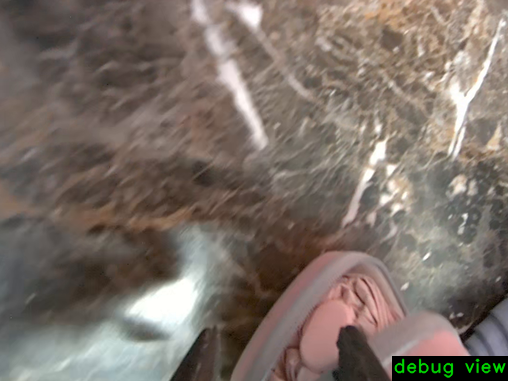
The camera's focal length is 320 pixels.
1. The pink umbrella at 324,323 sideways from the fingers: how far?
right by 1.8 cm
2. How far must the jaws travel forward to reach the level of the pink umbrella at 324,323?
1.5 cm
